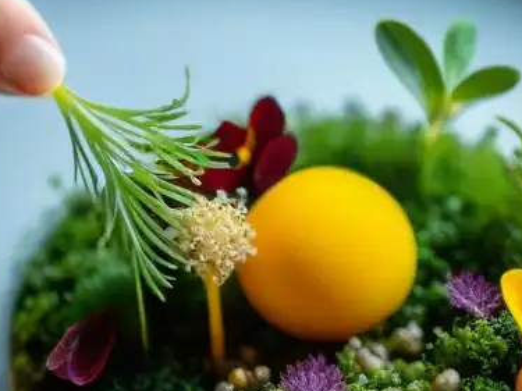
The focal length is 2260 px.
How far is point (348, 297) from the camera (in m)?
0.47
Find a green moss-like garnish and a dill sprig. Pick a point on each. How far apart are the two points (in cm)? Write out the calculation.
Green moss-like garnish: pixel (377, 377), depth ≈ 47.4 cm
Dill sprig: pixel (138, 180), depth ≈ 46.6 cm
Offset in the image plane ≈ 6.4 cm
Depth offset = 47.4 - 46.6 = 0.8 cm
Distance = sqrt(offset in the image plane^2 + depth offset^2) = sqrt(6.4^2 + 0.8^2) = 6.4 cm
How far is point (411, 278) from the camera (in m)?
0.48
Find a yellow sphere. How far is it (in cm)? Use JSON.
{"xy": [329, 255], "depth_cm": 47.0}
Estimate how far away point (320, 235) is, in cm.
47.1
